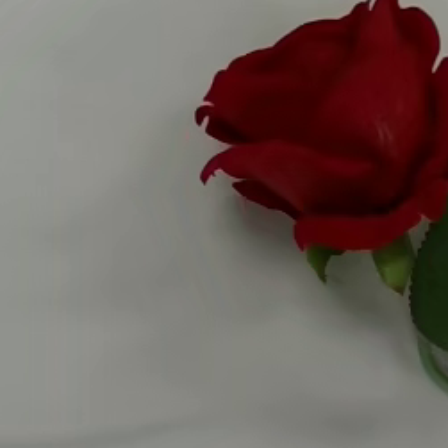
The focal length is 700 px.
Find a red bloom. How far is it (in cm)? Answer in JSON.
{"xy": [357, 131], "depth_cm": 19.7}
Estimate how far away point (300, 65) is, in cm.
20.1
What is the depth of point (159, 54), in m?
0.25
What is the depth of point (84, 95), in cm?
24.4
